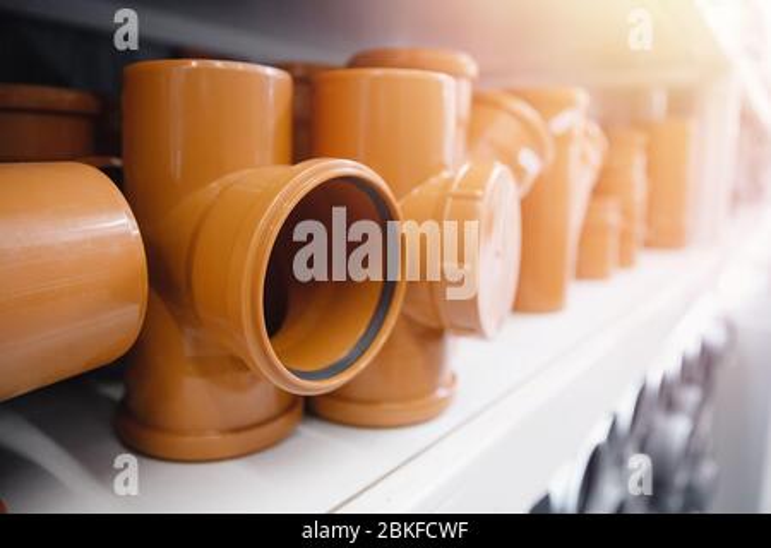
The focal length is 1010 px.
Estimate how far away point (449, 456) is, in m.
0.631
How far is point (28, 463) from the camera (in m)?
0.594
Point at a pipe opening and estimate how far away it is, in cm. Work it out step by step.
Location: (333, 286)
Endpoints: (307, 379), (350, 177)
Size in pixels = sqrt((350 - 307)**2 + (379 - 177)**2) = 207 px
Real size ~ 12.8 cm
Distance = focal length * real size / size in pixels = 1010 * 12.8 / 207 = 62.5 cm
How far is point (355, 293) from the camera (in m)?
0.616
